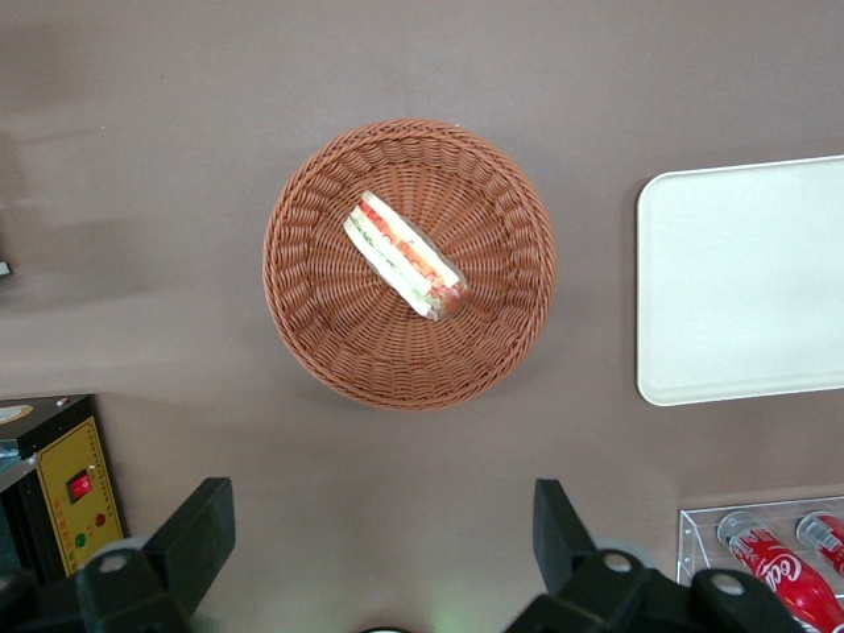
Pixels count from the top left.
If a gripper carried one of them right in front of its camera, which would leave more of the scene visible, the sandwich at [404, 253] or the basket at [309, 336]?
The sandwich.
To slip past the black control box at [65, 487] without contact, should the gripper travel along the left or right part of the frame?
Right.
